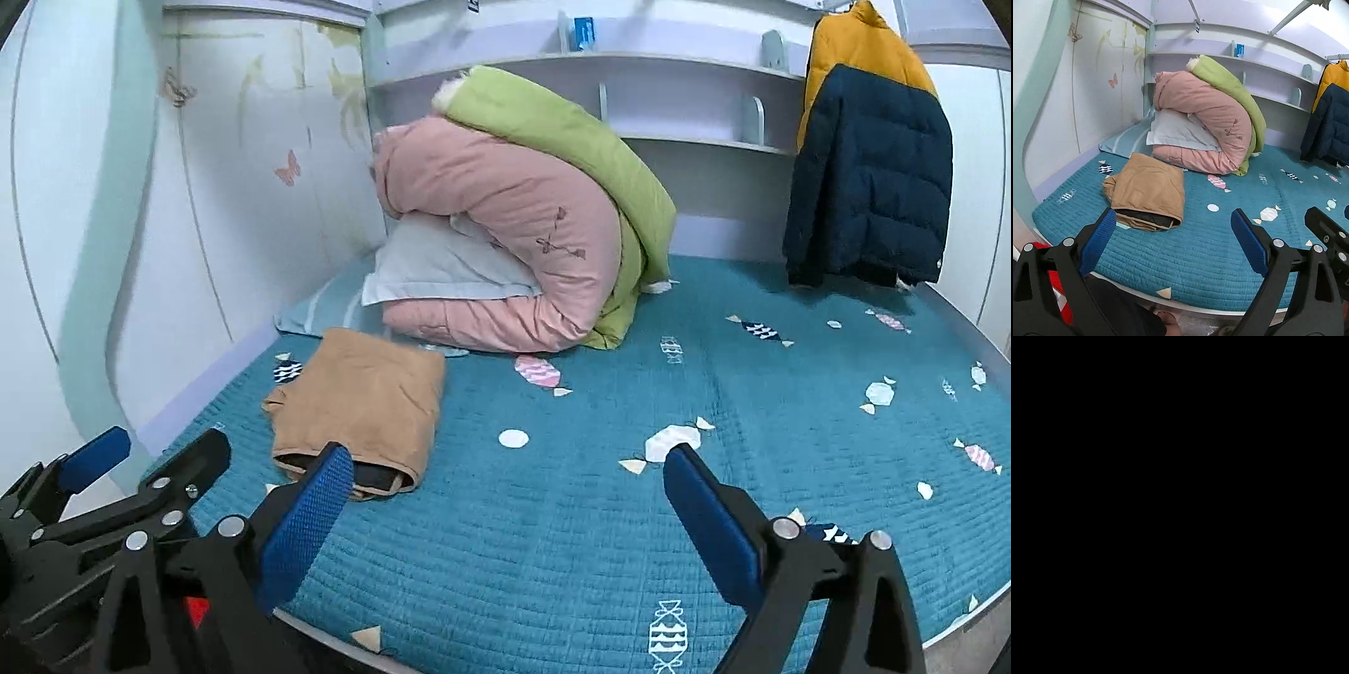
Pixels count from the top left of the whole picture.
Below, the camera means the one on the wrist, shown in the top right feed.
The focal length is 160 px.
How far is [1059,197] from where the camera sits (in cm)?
47.0

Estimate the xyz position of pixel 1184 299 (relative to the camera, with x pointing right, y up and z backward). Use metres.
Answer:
(0.013, -0.319, -0.286)

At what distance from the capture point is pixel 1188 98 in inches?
26.62

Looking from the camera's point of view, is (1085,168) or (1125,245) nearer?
(1125,245)

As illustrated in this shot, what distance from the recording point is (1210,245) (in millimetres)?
426

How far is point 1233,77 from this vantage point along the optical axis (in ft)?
2.511

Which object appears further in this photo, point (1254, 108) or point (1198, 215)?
point (1254, 108)

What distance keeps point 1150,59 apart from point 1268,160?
1168mm

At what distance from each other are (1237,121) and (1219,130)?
89 millimetres

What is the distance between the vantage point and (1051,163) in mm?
497

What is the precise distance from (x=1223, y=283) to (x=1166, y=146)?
0.598 meters

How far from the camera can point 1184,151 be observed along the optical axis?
2.390 ft

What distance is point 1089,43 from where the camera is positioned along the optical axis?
0.480 m

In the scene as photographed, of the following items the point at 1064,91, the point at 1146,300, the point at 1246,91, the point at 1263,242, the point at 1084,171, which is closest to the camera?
the point at 1263,242

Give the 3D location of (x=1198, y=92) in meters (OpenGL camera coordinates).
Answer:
(0.079, 0.339, -0.659)

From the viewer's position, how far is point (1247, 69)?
36.48 inches

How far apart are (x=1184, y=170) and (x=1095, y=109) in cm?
56.3
